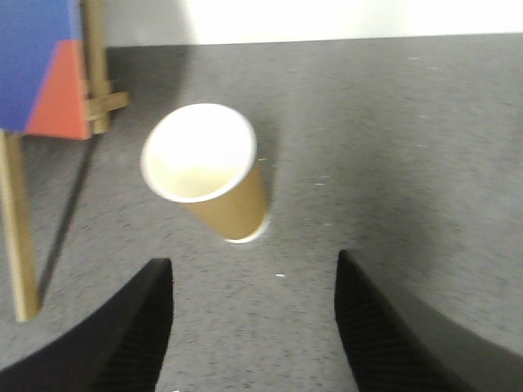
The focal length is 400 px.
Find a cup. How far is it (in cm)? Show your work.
Location: (198, 153)
Opposite edges: (189, 209), (248, 120)
Size in the image = √((248 - 189)² + (209 - 120)²) = 107 px
True size ≈ 8.4 cm
Distance = focal length · true size / size in the image = 400 · 8.4 / 107 = 31.4 cm
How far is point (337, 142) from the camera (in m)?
0.447
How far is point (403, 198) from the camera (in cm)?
40.0
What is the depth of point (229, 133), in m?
0.335
